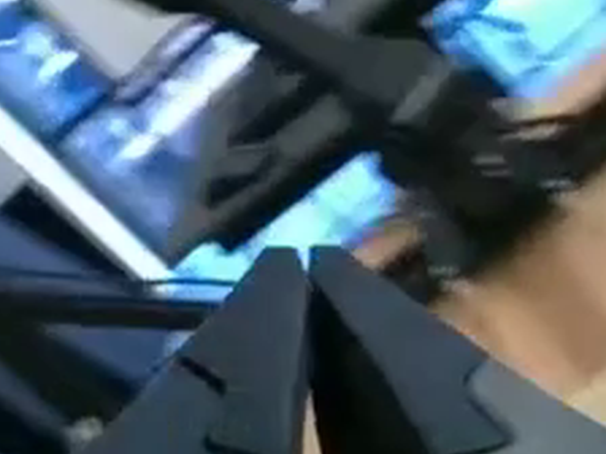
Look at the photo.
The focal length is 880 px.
Let me check the distance from pixel <491, 401> to pixel <512, 12>. Answer in meters.
Answer: 3.289 m
I'm wondering how far pixel <358, 206> is from pixel <545, 266>. Answer in meters.
Answer: 0.326 m
Camera distance of pixel <380, 336>? Answer in meters.
Answer: 0.082 m
does pixel <545, 266> sit further than 0.3 m away from the lens
Answer: Yes
Which one is closer up, pixel <434, 128> or pixel <139, 212>?
Answer: Pixel <434, 128>
Say the depth of pixel <512, 12>. Answer in meters.
Answer: 3.177 m
From pixel <139, 212>, how far is pixel <434, 128>? Answer in meters.
Answer: 3.132 m
how about pixel <358, 206>, is it farther than 0.5 m from the camera
Answer: Yes
